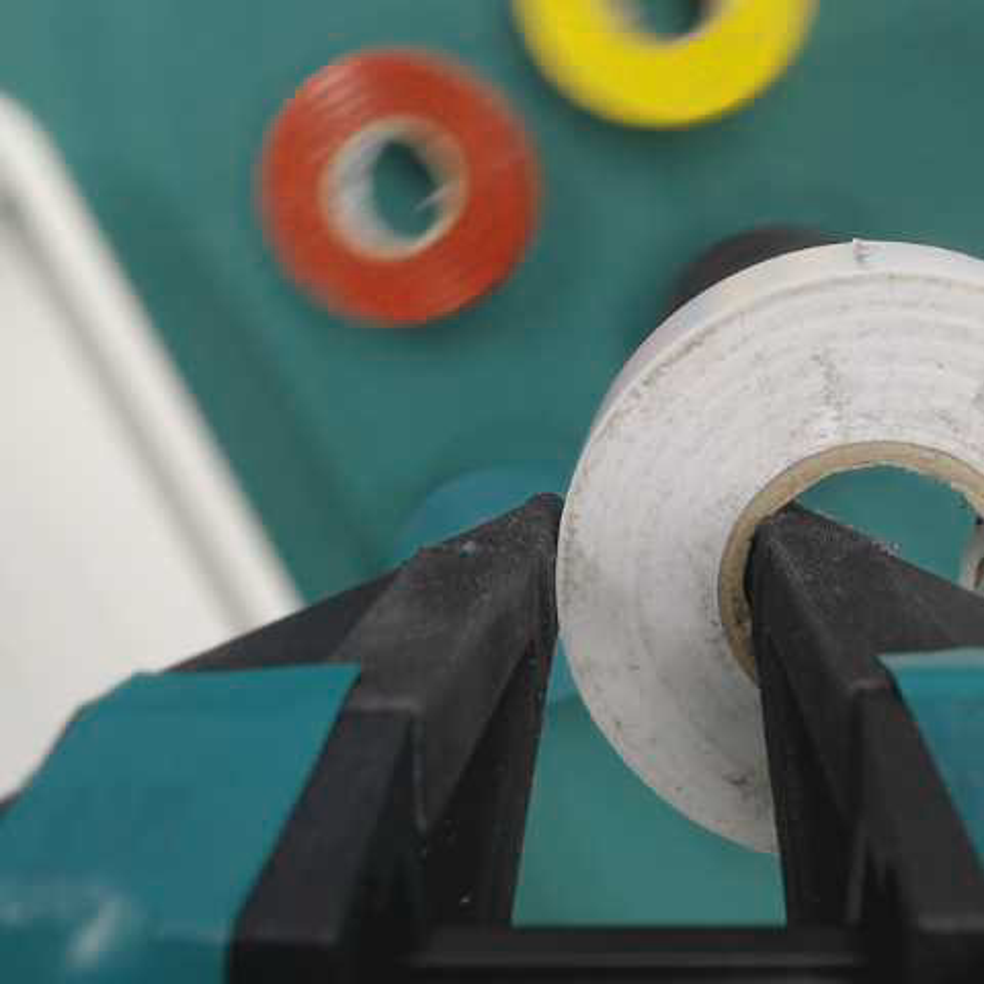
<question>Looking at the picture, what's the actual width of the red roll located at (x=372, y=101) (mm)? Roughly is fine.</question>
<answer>76 mm</answer>
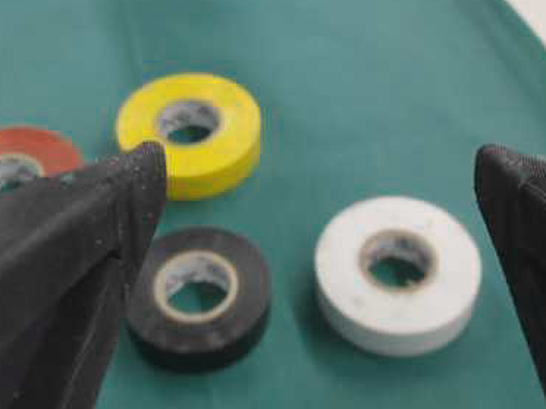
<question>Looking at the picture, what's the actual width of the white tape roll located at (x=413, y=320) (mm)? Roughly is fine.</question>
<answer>73 mm</answer>
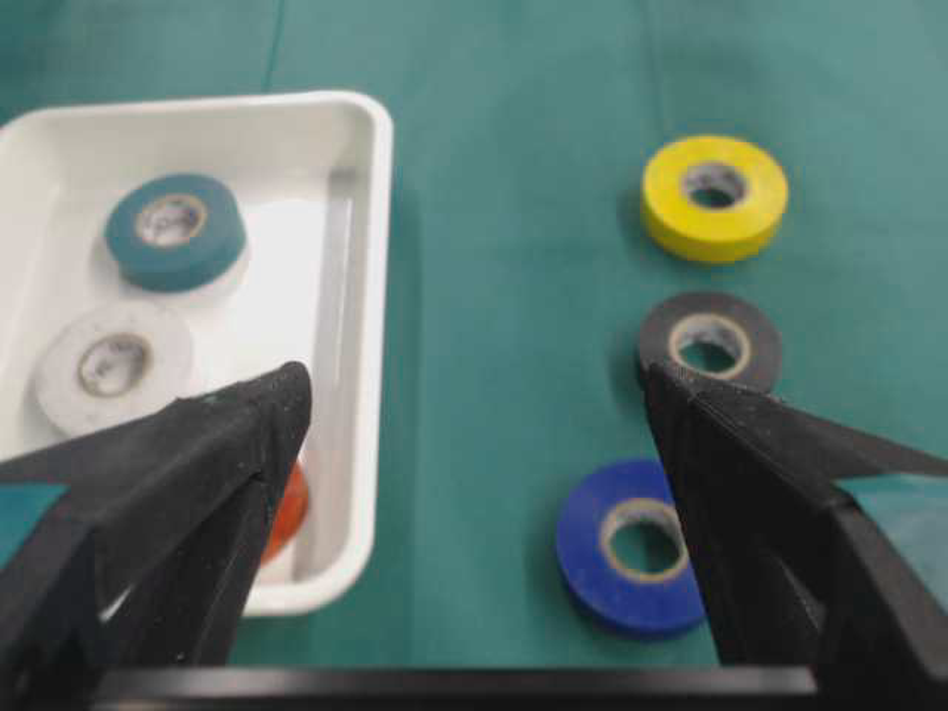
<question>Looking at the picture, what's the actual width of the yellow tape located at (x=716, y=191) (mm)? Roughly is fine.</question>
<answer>72 mm</answer>
